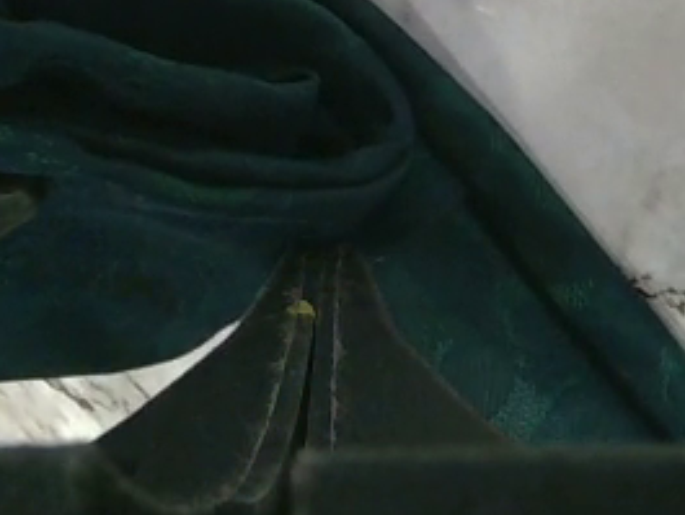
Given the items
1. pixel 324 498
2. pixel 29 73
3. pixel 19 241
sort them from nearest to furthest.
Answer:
1. pixel 324 498
2. pixel 29 73
3. pixel 19 241

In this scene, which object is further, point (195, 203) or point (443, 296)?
point (443, 296)

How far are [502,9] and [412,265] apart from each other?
0.134ft

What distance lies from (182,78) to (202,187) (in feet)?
0.046

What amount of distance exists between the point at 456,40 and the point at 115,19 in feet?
0.180

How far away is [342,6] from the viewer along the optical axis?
14.8 cm

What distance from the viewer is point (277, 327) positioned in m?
0.112

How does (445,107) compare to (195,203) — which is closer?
(195,203)

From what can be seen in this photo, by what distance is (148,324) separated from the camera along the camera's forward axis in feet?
0.503

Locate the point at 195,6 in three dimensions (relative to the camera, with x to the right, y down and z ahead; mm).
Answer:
(-19, -32, 126)

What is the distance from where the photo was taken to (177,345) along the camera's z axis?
0.522 ft

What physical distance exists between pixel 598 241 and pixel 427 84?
0.036m

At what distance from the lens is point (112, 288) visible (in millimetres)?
145

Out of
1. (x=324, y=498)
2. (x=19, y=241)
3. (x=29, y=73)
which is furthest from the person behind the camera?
(x=19, y=241)

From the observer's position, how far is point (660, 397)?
0.529 feet

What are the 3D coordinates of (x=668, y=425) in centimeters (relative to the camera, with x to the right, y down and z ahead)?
(5.2, 2.6, 16.3)

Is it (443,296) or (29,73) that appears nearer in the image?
(29,73)

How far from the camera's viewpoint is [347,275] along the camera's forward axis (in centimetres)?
13.2

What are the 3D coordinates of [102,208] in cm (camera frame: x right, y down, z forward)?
(-3.0, -0.6, 12.8)

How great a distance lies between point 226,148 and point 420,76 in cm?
3.8

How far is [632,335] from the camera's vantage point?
158mm

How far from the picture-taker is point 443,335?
0.529ft
